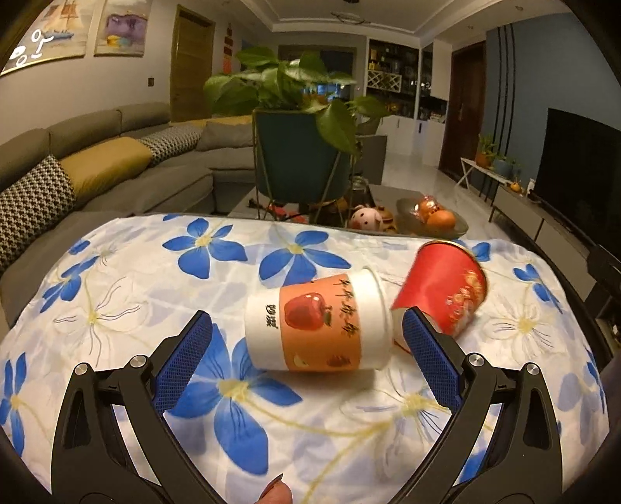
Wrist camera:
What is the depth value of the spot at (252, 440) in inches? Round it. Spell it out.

Four inches

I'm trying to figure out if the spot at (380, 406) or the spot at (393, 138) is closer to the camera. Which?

The spot at (380, 406)

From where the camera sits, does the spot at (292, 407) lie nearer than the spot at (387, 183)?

Yes

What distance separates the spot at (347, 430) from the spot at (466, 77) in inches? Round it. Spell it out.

One hundred sixty-eight inches

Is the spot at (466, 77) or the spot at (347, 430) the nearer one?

The spot at (347, 430)

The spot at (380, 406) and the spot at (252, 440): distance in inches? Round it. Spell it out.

Three inches

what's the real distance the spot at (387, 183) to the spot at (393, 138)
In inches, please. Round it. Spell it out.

Ninety-one inches

